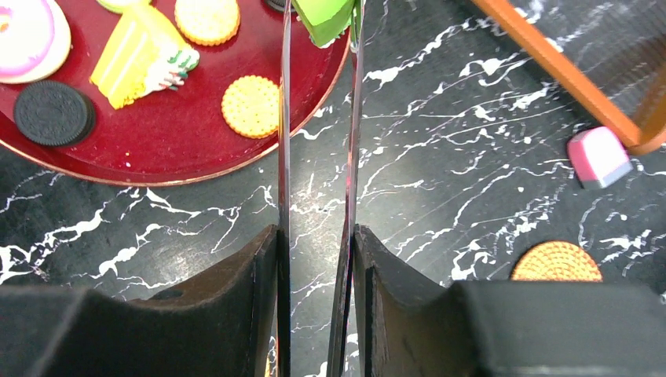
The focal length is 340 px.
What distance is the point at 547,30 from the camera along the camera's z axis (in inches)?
13.32

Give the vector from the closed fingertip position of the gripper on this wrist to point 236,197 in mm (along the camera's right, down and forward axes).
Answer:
(-69, -13, 120)

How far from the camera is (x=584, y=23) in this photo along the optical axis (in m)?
0.348

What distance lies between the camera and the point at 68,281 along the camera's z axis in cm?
24.3

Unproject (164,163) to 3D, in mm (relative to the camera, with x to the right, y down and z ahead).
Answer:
(-128, -21, 257)

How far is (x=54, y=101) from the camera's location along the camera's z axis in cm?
23.2

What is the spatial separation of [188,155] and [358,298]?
202 millimetres

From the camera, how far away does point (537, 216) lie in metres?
0.326

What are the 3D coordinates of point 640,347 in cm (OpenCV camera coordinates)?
(2.7, 1.4, 3.0)

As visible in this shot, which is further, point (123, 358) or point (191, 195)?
point (191, 195)

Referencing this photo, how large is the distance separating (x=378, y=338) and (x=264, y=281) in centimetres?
4.9

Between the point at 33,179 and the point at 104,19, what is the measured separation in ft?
0.422

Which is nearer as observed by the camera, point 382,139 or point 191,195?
point 191,195

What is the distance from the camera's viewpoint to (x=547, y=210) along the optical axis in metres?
0.329

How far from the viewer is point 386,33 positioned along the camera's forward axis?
0.303 m

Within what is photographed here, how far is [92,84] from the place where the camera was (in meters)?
0.248

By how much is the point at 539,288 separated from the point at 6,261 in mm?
323

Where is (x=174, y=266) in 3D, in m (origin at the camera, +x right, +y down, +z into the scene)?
(-0.121, 0.057, 0.258)

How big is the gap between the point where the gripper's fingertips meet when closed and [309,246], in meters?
0.134

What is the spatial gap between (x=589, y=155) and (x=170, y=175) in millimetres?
369

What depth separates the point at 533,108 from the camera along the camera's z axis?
0.331m

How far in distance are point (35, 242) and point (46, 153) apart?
65 mm

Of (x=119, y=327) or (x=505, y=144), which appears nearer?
(x=119, y=327)

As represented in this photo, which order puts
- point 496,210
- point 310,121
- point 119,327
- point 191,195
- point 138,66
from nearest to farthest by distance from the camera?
point 119,327 → point 138,66 → point 191,195 → point 310,121 → point 496,210

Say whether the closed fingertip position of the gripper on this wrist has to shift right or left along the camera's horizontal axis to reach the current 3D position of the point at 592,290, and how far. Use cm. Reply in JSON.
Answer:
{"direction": "right", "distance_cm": 3.4}

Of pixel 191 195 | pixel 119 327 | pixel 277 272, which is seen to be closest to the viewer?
pixel 119 327

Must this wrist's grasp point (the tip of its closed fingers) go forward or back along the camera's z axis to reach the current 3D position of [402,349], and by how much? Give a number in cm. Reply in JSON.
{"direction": "back", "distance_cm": 9.3}
